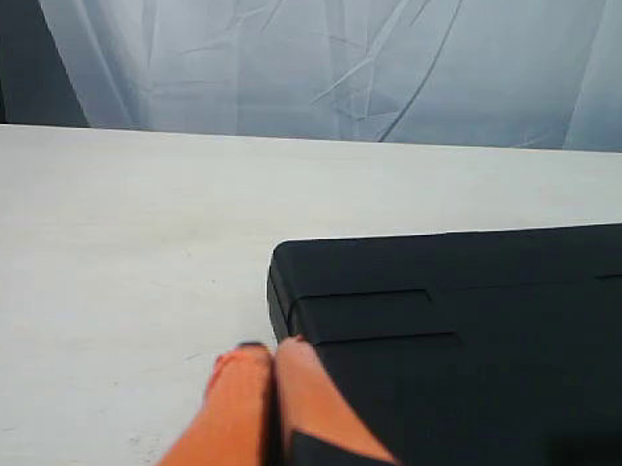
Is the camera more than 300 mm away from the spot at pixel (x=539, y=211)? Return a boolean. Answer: true
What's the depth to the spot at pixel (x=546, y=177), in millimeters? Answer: 651 mm
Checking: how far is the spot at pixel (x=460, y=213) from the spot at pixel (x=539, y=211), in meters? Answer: 0.071 m
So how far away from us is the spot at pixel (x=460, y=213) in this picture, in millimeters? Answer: 577 mm
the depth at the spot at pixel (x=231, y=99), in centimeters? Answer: 72.3 cm
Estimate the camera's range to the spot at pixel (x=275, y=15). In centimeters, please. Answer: 68.1 cm
